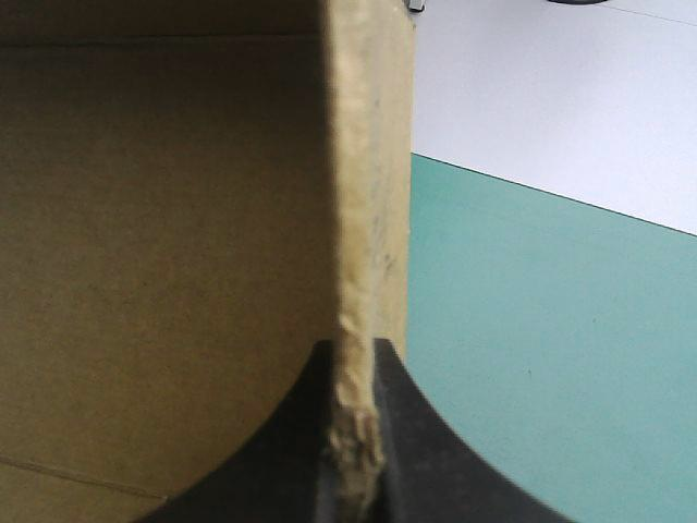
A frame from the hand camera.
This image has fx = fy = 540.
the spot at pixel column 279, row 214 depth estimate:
187 mm.
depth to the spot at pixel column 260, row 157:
186 mm.
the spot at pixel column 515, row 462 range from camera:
461 mm.
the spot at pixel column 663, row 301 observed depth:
536 mm.
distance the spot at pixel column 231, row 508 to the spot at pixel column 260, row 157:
139 mm.
